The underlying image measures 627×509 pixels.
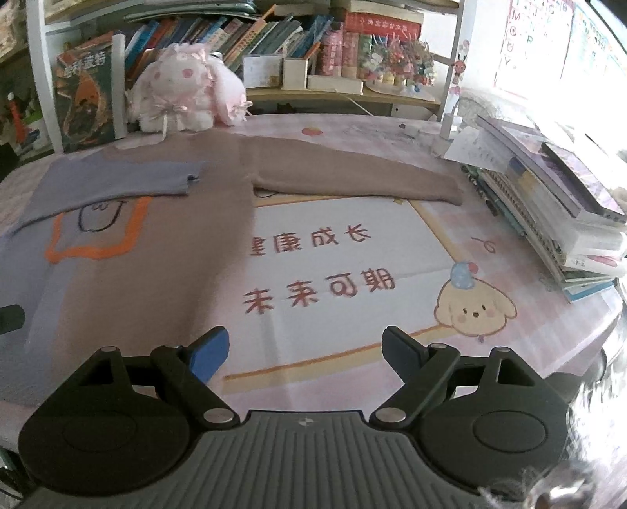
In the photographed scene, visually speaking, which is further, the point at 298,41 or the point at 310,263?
the point at 298,41

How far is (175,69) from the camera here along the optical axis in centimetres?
38.3

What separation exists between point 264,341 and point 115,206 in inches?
9.63

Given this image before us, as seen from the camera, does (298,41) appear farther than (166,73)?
Yes

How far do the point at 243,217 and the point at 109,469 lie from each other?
270mm

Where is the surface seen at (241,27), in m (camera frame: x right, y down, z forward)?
(-0.132, -0.500, 0.470)

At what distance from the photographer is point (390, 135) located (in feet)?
1.640

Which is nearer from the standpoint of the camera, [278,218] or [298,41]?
[278,218]

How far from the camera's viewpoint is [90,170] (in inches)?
13.99

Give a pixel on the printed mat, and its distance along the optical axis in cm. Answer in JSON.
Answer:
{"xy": [333, 255], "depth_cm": 27.5}

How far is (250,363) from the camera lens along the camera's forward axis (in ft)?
0.647

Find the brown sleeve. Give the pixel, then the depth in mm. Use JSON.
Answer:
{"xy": [353, 180], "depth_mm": 366}

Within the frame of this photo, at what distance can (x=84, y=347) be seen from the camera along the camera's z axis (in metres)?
0.178

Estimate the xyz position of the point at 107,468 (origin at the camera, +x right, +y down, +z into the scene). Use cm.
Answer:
(-3.5, 3.8, 3.4)

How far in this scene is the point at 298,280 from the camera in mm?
252

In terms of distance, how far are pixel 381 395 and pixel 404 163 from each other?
361 mm

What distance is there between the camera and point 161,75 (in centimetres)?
39.0

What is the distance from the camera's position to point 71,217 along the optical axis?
0.908 ft

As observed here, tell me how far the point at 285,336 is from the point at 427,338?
0.377 ft
